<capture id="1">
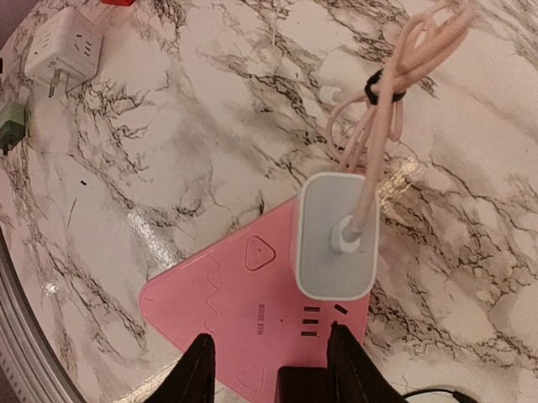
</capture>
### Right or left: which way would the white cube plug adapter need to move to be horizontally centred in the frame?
Right.

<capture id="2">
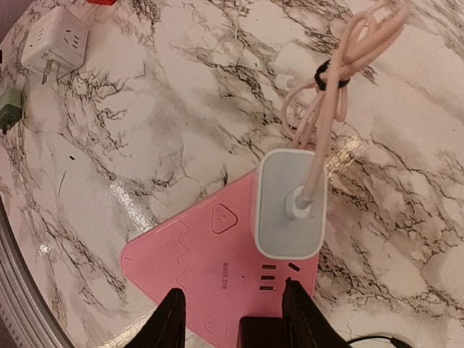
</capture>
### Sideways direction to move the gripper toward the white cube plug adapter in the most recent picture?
Left.

